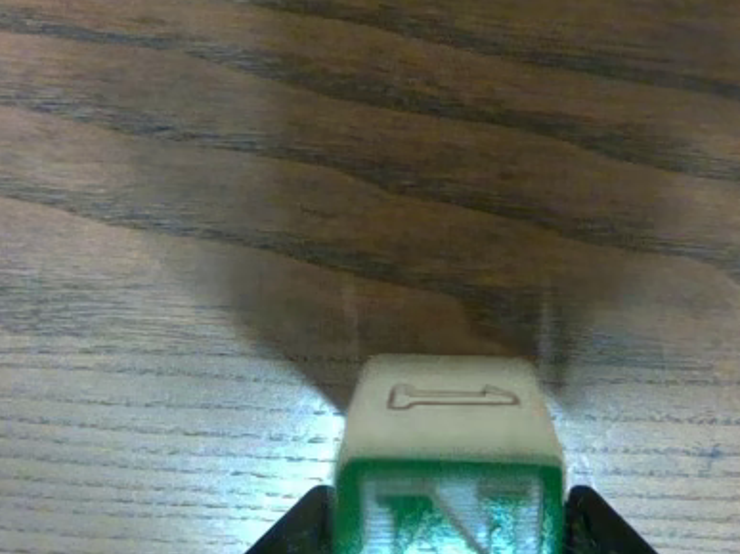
The z-distance from the camera to the point at [293, 415] is 11.1 centimetres.
From the look of it, the point at [220, 14] is 9.1 centimetres from the camera.
The point at [461, 21] sits 8.8 centimetres from the camera.
distance from the point at [220, 14] to the point at [461, 21] is roughly 3.4 centimetres
Relative to the camera, the point at [100, 85] sits at a depth of 9.6 centimetres.
The point at [521, 8] and the point at [293, 415] sit about 7.5 centimetres from each other.
From the lens, the point at [226, 539] is about 12.1 centimetres away.
The point at [708, 539] and the point at [521, 8] differ in depth, and the closer of them is the point at [521, 8].
